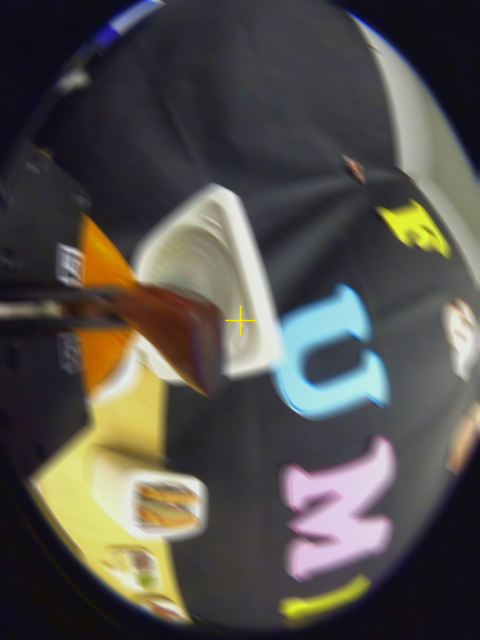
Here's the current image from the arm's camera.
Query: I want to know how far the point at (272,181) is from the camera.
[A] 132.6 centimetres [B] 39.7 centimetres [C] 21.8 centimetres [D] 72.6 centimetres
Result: D
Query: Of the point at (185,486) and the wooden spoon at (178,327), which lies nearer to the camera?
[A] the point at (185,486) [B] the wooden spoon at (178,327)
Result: B
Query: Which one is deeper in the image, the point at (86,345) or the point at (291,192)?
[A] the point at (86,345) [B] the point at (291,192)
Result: B
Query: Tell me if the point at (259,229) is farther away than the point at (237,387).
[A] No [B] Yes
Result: B
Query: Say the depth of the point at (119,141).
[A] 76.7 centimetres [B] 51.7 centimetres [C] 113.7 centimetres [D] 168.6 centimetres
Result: B
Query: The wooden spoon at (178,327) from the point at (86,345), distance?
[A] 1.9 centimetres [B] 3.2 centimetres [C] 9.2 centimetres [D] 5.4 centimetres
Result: D
